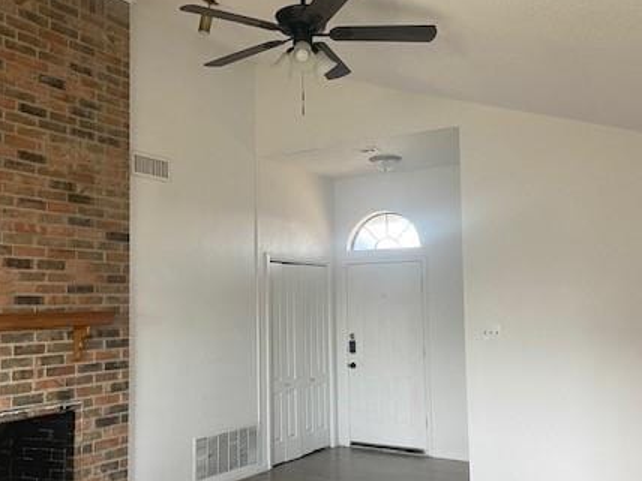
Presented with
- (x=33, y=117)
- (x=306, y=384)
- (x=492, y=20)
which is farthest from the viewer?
(x=306, y=384)

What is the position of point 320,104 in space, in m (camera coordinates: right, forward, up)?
(-0.01, 5.80, 1.18)

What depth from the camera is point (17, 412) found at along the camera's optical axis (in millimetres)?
3768

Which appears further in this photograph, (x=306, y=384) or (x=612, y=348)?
(x=306, y=384)

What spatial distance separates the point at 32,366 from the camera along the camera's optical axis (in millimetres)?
3885

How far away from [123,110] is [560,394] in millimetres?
3680

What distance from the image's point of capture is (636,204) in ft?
15.0

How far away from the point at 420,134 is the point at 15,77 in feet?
9.87

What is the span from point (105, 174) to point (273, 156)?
1.95m

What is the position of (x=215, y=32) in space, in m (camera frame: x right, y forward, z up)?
(-0.81, 5.06, 1.58)

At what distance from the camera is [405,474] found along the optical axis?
227 inches

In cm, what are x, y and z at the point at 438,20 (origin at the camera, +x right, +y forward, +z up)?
(56, 328, 106)

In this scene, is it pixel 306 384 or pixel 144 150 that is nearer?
pixel 144 150

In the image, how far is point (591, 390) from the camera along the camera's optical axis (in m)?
4.58

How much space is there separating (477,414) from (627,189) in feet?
6.20

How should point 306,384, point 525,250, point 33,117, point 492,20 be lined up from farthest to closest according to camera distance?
point 306,384
point 525,250
point 33,117
point 492,20

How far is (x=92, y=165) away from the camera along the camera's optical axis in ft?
14.5

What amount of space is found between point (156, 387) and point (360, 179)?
3.27 metres

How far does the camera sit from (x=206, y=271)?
5.38 meters

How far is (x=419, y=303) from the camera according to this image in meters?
6.65

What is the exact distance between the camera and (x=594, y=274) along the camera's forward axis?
4641 mm

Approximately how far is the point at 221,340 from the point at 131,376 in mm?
986

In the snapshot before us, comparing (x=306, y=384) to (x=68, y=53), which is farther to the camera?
(x=306, y=384)
